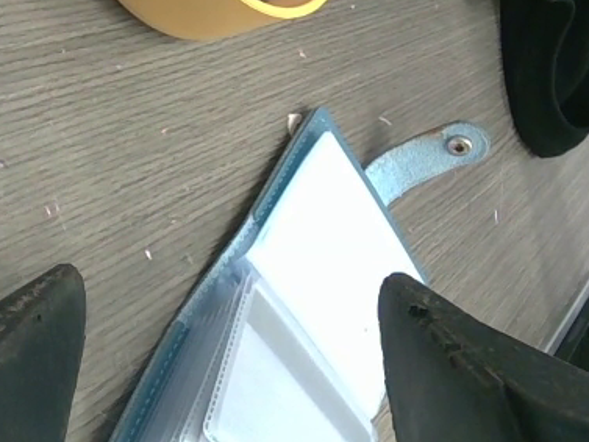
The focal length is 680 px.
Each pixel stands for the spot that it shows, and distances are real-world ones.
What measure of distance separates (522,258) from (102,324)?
30.5 centimetres

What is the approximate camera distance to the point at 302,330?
224 mm

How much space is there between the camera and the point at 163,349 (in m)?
0.19

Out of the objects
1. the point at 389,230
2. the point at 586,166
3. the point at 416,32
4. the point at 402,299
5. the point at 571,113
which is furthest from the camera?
the point at 586,166

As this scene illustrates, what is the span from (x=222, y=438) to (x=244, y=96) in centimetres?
11.1

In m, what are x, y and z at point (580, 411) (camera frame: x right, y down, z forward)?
(0.029, 0.020, 0.072)

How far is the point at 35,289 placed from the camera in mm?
123

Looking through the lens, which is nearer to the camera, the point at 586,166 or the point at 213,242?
the point at 213,242

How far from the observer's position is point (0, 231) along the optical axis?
0.16m

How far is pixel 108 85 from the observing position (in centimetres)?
18.3

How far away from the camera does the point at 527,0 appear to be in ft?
1.30

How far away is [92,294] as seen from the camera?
176 mm

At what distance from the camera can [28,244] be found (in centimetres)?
16.2

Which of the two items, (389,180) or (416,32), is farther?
(416,32)

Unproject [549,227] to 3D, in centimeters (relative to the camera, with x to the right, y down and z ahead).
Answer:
(16.6, 0.4, 45.8)

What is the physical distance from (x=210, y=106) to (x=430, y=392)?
131 millimetres

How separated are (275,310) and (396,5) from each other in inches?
6.66

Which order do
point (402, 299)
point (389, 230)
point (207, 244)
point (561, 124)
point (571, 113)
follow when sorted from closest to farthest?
point (402, 299) < point (207, 244) < point (389, 230) < point (561, 124) < point (571, 113)

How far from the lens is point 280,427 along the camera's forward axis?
0.649 ft

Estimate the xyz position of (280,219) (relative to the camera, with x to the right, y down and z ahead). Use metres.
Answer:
(-0.005, -0.001, 0.223)

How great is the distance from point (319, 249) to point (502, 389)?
0.16 m

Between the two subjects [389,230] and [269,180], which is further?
[389,230]

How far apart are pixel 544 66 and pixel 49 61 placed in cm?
30.9
